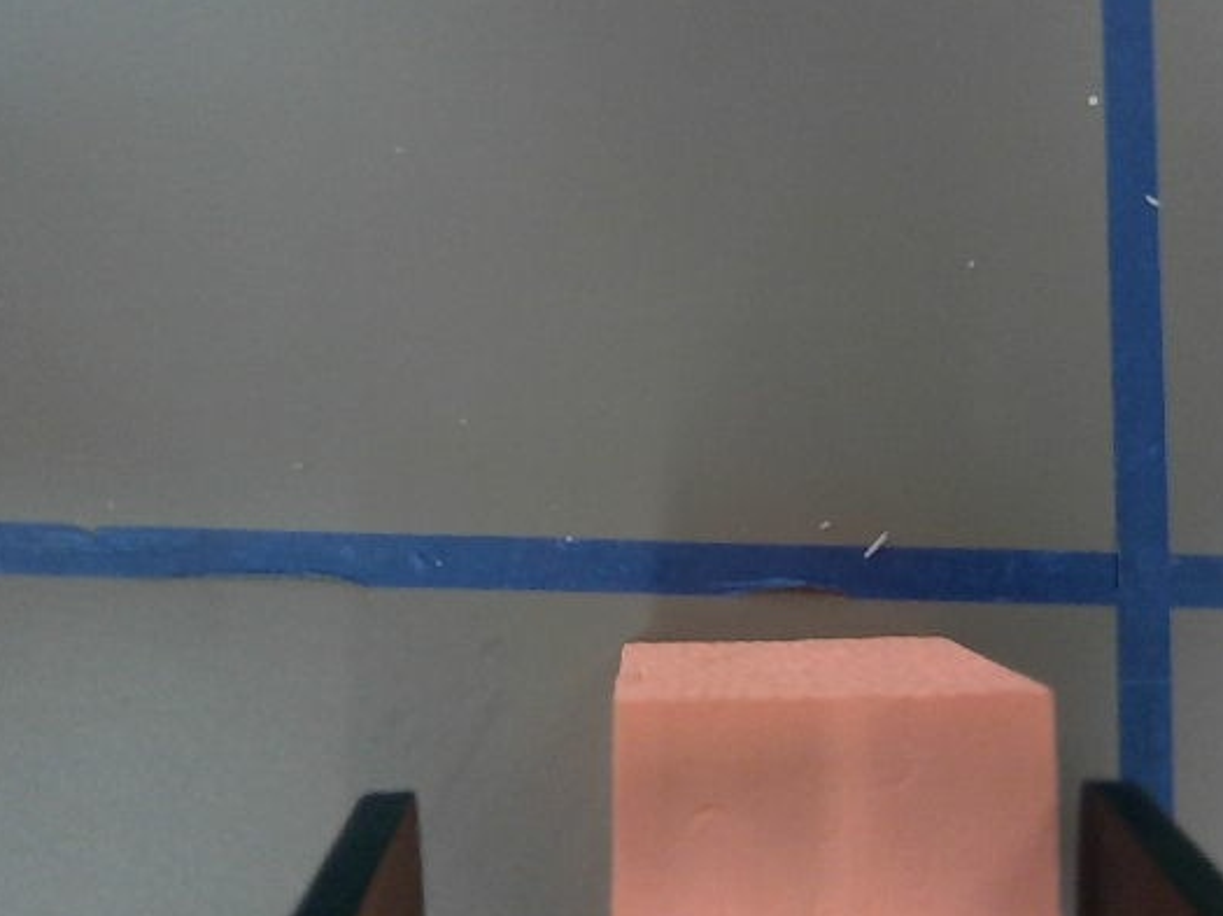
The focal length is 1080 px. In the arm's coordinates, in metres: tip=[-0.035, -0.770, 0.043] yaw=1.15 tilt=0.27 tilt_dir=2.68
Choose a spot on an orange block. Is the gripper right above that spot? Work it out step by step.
Orange block: at (835, 805)
Going straight down, the gripper lands at: (742, 812)
Offset right in the image ≈ 0.010 m
Offset up in the image ≈ 0.005 m
Image right, in the arm's axes = (cos(yaw), sin(yaw)) = (cos(1.15), sin(1.15)) = (0.408, 0.913)
Image up, in the arm's axes = (-sin(yaw), cos(yaw)) = (-0.913, 0.408)
Move = offset right × image right + offset up × image up = 0.010 × (0.408, 0.913) + 0.005 × (-0.913, 0.408) = (0.000, 0.011) m
Goal = tip + move = (-0.035, -0.770) + (0.000, 0.011) = (-0.035, -0.759) m
Distance to move = √(0.000² + 0.011²) = 0.011 m
Lined up (within 0.02 m)? 0.011 < 0.02, so yes
